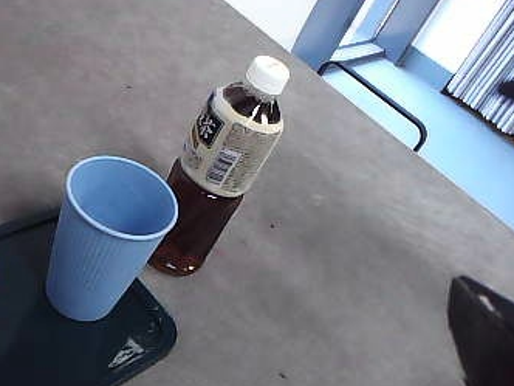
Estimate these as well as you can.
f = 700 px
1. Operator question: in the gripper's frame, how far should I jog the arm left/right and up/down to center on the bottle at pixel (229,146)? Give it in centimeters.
3 centimeters right, 13 centimeters down.
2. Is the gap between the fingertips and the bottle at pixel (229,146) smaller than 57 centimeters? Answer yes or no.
Yes.
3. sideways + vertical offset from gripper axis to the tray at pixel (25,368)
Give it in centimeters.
12 centimeters left, 25 centimeters down.
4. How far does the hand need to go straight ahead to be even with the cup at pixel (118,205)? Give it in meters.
0.39 meters.
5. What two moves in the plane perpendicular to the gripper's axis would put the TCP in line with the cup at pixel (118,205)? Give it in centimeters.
6 centimeters left, 17 centimeters down.
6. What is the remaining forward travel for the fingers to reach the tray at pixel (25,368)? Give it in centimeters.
30 centimeters.
